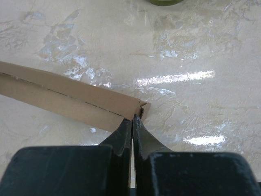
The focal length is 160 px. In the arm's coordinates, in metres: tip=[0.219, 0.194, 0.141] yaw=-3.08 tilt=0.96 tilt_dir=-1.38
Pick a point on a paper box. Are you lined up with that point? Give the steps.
Paper box: pixel (61, 96)
Where the gripper would land if it went straight down: (146, 116)
Error right in the picture: about -0.077 m
Error up in the picture: about 0.023 m
Picture right, in the arm's axes = (cos(yaw), sin(yaw)) = (cos(-3.08), sin(-3.08)) = (-0.998, -0.062)
Picture up, in the arm's axes = (-sin(yaw), cos(yaw)) = (0.062, -0.998)
Move = error right * picture right + error up * picture up = -0.077 * (-0.998, -0.062) + 0.023 * (0.062, -0.998) = (0.078, -0.018) m
Target = tip + move = (0.219, 0.194) + (0.078, -0.018) = (0.297, 0.176) m
Length of the move = sqrt(0.078^2 + (-0.018)^2) = 0.080 m
Lined up (within 0.02 m)? 0.080 >= 0.02, so no
